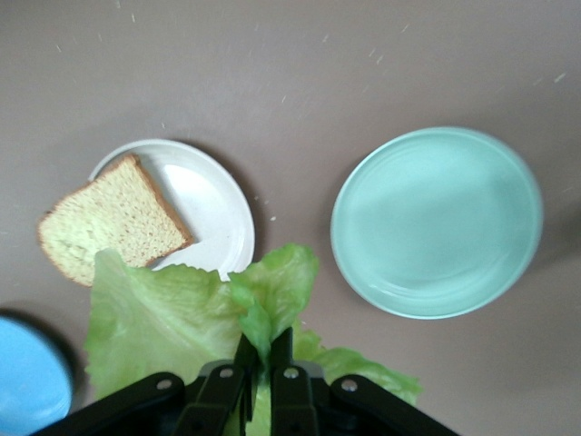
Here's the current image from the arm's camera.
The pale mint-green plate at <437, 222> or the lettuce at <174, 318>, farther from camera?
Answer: pale mint-green plate
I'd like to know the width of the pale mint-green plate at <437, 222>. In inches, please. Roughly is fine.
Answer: 8
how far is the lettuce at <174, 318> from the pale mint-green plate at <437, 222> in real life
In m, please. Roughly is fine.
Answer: 0.30
